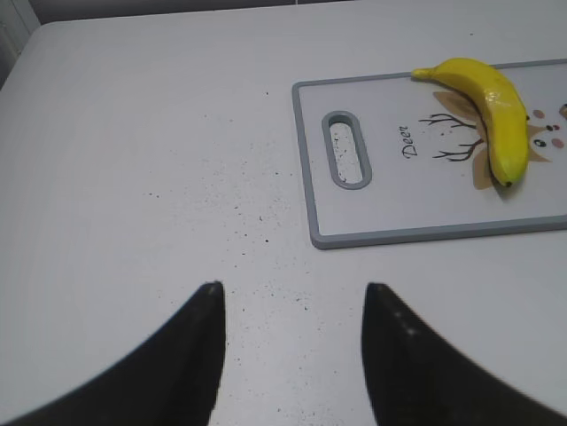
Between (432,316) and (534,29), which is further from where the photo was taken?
(534,29)

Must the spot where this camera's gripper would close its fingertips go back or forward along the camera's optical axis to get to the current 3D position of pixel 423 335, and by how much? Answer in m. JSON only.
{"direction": "back", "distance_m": 0.029}

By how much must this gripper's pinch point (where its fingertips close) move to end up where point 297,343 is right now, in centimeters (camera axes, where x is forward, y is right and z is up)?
(21.7, 0.6, -7.8)

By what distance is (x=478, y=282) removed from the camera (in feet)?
1.179

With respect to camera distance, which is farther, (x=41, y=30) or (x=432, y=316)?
(x=41, y=30)

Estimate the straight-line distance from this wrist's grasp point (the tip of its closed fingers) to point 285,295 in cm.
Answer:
24.7

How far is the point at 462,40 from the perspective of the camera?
1.856ft

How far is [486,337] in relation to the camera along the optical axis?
1.087 ft

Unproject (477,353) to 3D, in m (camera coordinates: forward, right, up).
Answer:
(0.321, 0.140, -0.112)

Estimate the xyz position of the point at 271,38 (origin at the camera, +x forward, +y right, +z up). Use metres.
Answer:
(0.594, -0.021, 0.220)

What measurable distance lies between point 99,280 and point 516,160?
38.1cm

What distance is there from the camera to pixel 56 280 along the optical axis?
38.3 centimetres

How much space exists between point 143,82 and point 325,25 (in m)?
0.258

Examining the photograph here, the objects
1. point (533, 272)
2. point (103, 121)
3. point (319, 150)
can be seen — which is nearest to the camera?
point (533, 272)

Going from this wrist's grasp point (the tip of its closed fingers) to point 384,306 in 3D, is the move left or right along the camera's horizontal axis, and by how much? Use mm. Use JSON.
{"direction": "right", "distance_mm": 24}

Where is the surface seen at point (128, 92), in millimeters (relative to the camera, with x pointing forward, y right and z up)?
(540, -196, 132)

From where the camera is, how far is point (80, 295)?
373 mm

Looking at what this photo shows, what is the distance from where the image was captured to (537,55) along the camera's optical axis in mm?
537

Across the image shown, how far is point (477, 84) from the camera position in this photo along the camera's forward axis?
17.84 inches

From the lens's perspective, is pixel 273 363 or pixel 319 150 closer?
pixel 273 363

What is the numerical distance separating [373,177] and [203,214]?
16.9 cm

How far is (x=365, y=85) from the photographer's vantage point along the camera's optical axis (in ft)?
1.689

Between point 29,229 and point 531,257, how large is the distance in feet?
1.492

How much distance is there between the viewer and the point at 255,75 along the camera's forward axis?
21.50 inches

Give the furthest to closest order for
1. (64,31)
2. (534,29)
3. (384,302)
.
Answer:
1. (64,31)
2. (534,29)
3. (384,302)

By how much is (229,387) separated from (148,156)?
26.0 centimetres

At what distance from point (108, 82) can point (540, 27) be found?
56.3 cm
